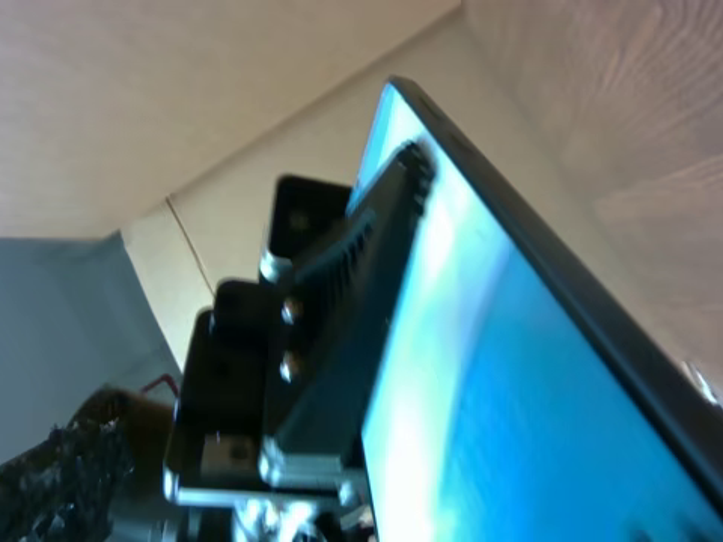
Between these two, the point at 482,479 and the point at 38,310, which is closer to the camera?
the point at 482,479

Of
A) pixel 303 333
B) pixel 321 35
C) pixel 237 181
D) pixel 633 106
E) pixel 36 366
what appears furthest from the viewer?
pixel 36 366

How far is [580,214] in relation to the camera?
0.81 metres

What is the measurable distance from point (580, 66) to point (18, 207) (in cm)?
72.7

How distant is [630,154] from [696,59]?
0.663ft

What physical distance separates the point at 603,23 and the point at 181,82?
17.91 inches

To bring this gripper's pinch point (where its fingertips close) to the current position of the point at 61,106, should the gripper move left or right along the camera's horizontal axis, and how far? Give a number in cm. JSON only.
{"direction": "left", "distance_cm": 31.8}

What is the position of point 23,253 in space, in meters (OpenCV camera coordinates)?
(-1.399, -0.072, 2.003)

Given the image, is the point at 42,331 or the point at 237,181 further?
the point at 42,331

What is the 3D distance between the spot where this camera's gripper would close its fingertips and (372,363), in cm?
3.2

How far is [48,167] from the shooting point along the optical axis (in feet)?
1.99

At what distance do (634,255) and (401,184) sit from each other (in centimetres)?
74.3

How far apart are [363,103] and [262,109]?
176mm

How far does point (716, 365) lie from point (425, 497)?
0.76 m

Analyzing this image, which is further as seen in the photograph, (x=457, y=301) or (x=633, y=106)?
(x=633, y=106)

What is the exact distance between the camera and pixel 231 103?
685 millimetres

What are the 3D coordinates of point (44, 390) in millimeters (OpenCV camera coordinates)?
(-1308, 494, 2000)

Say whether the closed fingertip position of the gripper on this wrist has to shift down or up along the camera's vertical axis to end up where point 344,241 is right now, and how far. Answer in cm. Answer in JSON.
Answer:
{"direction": "up", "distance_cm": 4.2}

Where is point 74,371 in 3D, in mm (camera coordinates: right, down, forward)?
(-1257, 439, 2127)

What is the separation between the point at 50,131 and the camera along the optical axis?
544 mm

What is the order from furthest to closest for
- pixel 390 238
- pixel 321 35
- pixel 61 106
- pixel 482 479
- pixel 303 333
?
pixel 321 35, pixel 61 106, pixel 303 333, pixel 390 238, pixel 482 479

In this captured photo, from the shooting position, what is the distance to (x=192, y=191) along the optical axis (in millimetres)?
891

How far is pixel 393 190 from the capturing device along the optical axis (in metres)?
0.11

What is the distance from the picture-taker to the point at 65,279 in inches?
85.11

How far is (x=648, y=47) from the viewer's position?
388mm

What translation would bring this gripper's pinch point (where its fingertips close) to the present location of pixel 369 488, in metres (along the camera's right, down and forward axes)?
(0.003, 0.025, 0.039)

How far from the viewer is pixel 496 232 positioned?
0.08 meters
